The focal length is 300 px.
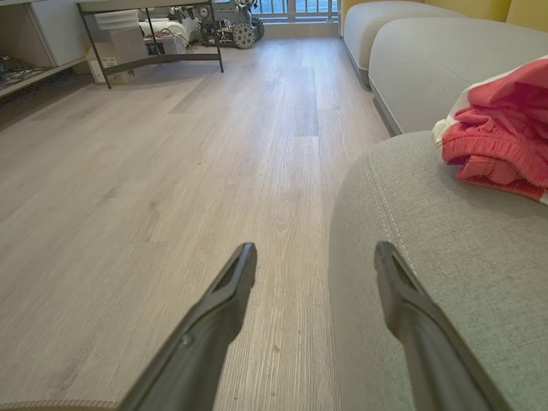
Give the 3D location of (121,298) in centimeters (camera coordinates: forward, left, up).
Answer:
(66.7, 31.5, -19.3)

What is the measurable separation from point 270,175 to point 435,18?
3.266 ft

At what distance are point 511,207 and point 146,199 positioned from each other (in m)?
0.940

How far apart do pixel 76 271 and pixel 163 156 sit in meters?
0.557

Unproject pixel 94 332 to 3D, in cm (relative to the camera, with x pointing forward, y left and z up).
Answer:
(61.1, 33.8, -24.1)

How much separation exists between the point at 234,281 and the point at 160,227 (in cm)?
79.8

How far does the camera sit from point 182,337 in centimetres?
8.1

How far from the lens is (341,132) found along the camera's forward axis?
1226 millimetres

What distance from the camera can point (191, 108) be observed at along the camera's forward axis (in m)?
1.613

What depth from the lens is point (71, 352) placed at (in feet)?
1.903

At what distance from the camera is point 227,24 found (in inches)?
118.22

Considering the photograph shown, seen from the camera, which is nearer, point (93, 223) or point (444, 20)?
point (93, 223)

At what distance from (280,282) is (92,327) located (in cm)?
36.7

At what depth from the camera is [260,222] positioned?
81.3 cm

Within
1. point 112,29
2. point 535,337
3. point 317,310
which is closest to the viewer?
point 535,337

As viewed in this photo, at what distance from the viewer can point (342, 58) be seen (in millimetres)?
2298

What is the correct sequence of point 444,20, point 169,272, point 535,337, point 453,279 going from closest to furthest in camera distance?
point 535,337 < point 453,279 < point 169,272 < point 444,20

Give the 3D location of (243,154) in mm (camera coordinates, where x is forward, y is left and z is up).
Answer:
(1140, 111, 189)

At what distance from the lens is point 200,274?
0.695 meters

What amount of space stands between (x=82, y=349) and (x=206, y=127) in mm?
997

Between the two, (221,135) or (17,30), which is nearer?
(221,135)

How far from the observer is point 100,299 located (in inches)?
26.47

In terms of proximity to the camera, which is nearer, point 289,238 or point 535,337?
point 535,337
